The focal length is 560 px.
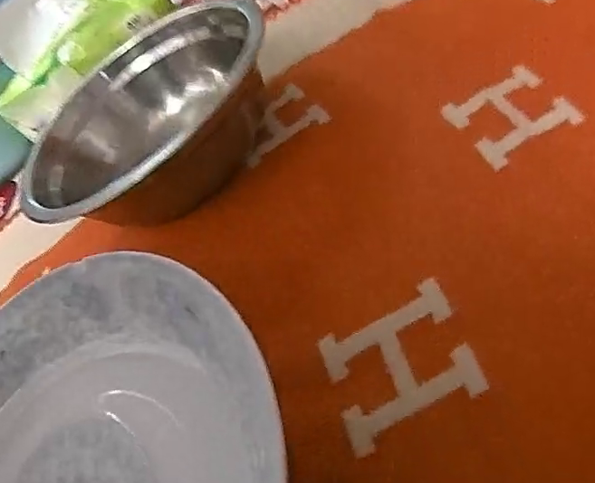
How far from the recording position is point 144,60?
1.011 feet

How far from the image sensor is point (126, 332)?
16.3 cm

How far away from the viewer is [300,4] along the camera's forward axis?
1.127 feet

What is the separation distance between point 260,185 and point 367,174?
0.05 metres

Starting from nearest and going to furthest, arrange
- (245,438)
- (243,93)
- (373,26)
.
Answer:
(245,438), (243,93), (373,26)

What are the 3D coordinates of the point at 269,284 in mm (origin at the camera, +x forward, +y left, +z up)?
(212, 11, -17)

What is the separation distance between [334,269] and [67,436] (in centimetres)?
11.0

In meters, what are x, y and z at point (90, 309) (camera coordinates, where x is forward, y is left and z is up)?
(0.168, 0.066, -0.020)

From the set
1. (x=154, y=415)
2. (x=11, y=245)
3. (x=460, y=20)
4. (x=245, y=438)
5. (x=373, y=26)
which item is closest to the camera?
(x=245, y=438)

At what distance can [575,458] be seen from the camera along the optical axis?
127 millimetres

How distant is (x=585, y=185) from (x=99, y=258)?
16.1 centimetres

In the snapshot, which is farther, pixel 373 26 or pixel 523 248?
pixel 373 26

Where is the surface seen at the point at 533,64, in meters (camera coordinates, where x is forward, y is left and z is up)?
(0.219, -0.101, 0.082)

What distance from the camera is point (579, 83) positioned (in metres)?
0.20

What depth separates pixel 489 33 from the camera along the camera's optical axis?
0.24 metres

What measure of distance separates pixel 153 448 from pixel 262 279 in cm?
8.9

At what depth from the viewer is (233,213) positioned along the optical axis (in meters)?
0.25

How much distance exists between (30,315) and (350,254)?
11.6cm

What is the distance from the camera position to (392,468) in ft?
0.49

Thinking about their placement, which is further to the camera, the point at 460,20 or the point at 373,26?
the point at 373,26

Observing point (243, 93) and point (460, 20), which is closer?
point (243, 93)

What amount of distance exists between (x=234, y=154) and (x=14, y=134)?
261mm

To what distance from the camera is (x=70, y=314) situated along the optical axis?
0.17 meters
